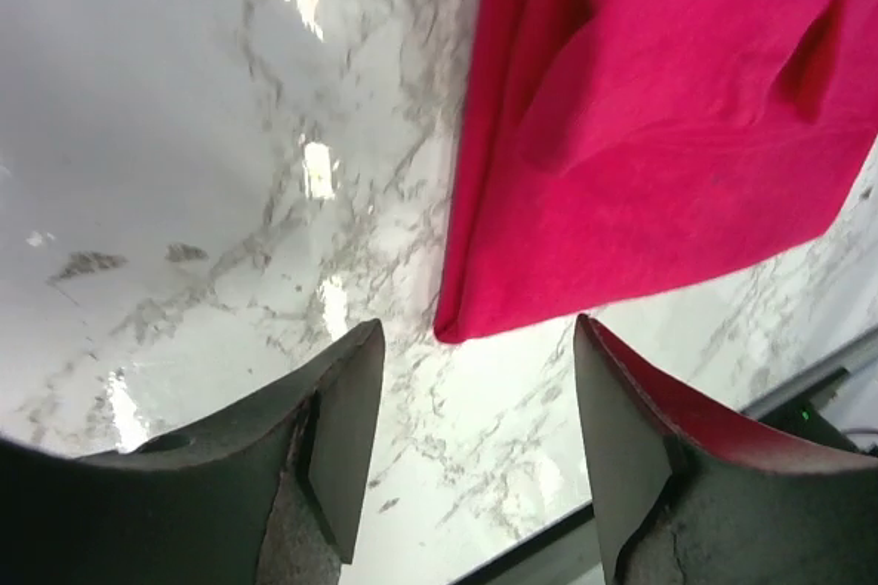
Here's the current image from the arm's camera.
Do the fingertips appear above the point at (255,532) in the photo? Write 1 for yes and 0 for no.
1
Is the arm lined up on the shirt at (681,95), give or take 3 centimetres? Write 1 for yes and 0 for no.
0
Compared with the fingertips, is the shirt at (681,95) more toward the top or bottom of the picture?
top
